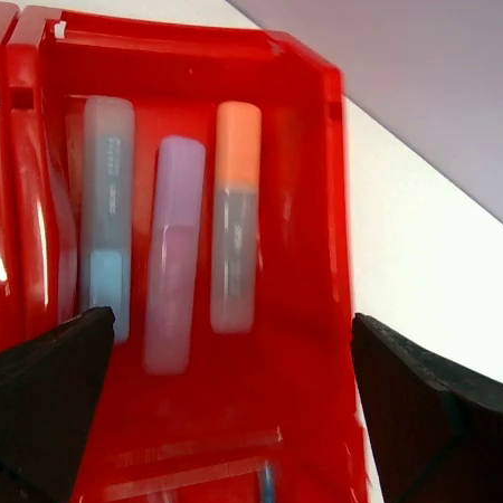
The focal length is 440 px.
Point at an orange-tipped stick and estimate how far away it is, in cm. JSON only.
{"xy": [236, 212], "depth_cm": 22.4}
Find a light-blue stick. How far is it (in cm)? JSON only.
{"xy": [107, 212], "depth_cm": 20.6}
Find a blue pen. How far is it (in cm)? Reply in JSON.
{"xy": [267, 492], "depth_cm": 24.0}
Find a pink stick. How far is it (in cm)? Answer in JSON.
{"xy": [174, 252], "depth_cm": 21.8}
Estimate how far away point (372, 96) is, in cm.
25.9
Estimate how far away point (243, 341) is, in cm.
23.9
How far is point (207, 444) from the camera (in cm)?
23.4
